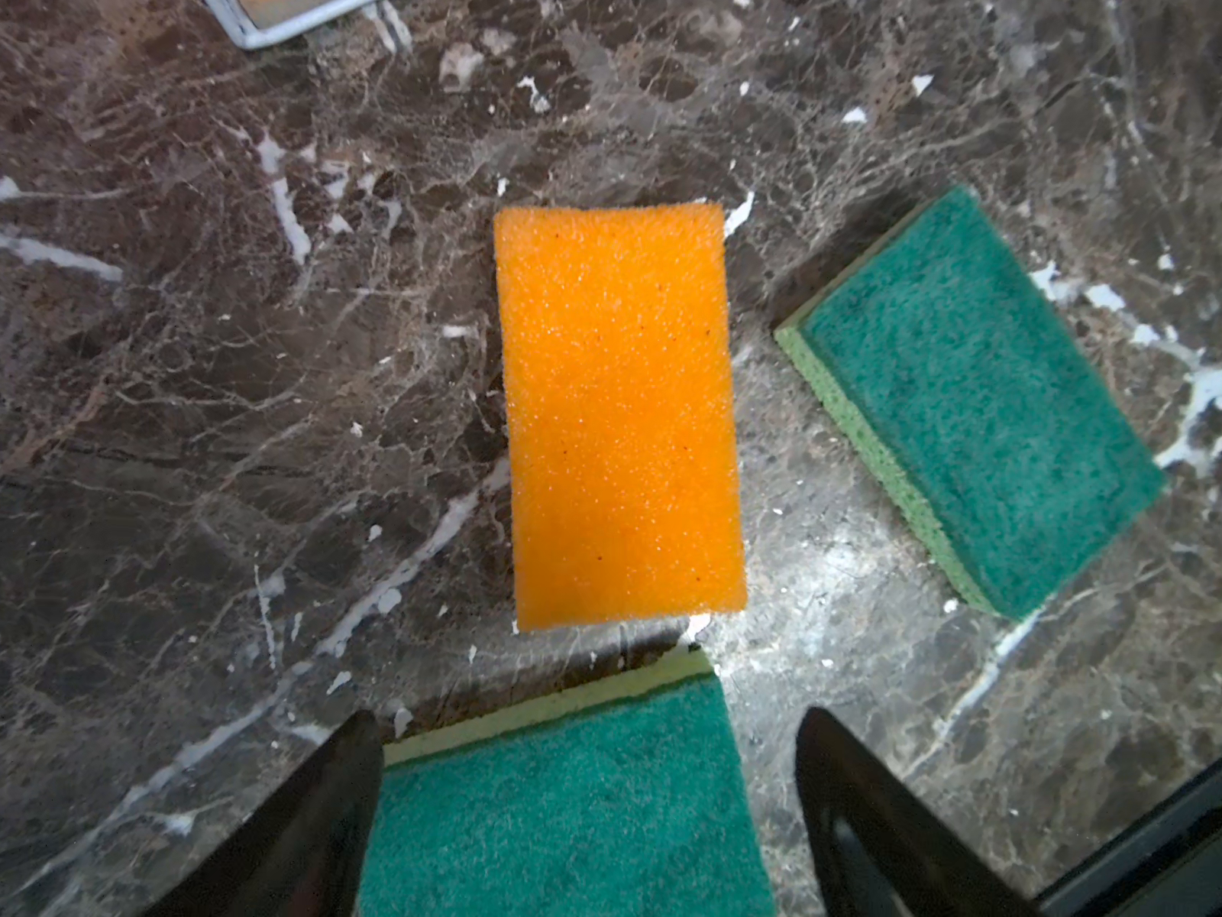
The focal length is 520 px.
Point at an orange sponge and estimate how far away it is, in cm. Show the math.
Position in the image: (612, 281)
Edge pixels: (508, 420), (731, 406)
Span in the image = √((731 - 508)² + (420 - 406)²) = 223 px
Real span ≈ 6.8 cm
Depth = focal length × real span / span in the image = 520 × 6.8 / 223 = 15.9 cm
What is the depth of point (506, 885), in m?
0.146
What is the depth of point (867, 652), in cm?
17.8
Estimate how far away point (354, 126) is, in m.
0.168
